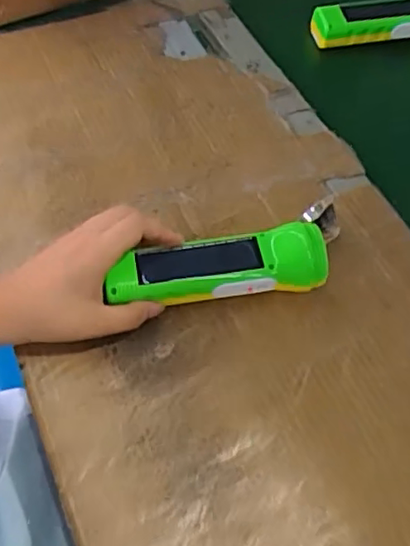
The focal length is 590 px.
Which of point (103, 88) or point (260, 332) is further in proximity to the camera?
point (103, 88)

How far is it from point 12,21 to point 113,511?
483 millimetres

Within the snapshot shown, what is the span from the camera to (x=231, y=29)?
0.631m

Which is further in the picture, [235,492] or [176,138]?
[176,138]

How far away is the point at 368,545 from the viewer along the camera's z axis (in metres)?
0.389

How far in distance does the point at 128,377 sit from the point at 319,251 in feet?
0.548

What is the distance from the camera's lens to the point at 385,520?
1.307 feet

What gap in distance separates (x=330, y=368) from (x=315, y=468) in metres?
0.072

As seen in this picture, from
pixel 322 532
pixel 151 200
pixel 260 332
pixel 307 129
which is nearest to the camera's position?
pixel 322 532

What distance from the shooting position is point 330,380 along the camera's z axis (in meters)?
0.443

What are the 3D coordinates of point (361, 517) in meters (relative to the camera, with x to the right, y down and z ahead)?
(0.097, 0.152, 0.397)

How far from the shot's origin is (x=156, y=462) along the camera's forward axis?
0.400 m

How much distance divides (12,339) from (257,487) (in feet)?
0.616

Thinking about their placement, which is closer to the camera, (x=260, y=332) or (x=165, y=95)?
(x=260, y=332)

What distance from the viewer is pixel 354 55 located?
2.146 ft

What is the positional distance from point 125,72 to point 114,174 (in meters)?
0.123

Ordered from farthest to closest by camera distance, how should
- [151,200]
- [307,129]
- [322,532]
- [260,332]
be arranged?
[307,129] → [151,200] → [260,332] → [322,532]

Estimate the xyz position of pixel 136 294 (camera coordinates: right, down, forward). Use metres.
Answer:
(-0.050, 0.015, 0.428)

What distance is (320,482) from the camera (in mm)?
405

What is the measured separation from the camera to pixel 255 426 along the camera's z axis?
41.9cm

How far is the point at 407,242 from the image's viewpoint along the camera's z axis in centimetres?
51.5

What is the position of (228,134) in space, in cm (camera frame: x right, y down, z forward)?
(2.1, -12.9, 54.3)
